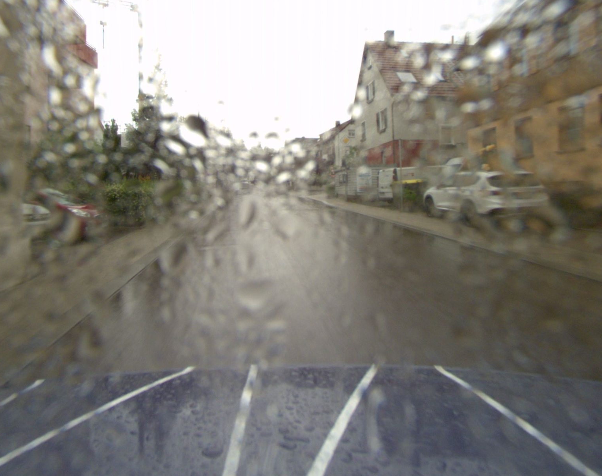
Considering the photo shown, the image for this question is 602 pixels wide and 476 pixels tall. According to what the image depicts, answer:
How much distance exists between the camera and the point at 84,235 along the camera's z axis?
29.3 feet

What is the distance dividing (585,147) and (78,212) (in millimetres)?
14106

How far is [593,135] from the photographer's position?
1059cm

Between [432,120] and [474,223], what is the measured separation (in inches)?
640

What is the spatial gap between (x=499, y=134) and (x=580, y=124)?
3.45 meters

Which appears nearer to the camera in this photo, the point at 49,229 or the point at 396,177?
the point at 49,229

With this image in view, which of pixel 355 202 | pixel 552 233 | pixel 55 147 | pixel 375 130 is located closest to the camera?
pixel 552 233

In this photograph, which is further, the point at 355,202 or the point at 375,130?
the point at 375,130

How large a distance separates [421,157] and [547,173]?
13.1 m

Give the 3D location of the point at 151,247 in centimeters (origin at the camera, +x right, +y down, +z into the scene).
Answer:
(-390, 24, 895)

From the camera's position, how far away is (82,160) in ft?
45.2

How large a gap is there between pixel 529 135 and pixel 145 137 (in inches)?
920

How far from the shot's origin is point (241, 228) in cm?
1263

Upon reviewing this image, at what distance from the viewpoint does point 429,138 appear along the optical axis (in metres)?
24.9

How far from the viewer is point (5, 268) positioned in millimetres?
4754

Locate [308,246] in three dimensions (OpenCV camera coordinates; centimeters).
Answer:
(10, 17, 911)

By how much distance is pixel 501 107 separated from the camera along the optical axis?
46.5ft

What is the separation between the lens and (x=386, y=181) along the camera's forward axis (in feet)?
62.4

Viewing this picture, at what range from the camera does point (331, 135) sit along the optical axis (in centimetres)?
5824

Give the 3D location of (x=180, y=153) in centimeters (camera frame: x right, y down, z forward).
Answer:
(-975, -674, 2696)

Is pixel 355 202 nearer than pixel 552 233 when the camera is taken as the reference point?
No

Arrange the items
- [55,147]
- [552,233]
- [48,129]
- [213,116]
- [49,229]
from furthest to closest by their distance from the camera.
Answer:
[213,116], [48,129], [55,147], [552,233], [49,229]

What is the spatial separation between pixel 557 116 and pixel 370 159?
1771 cm
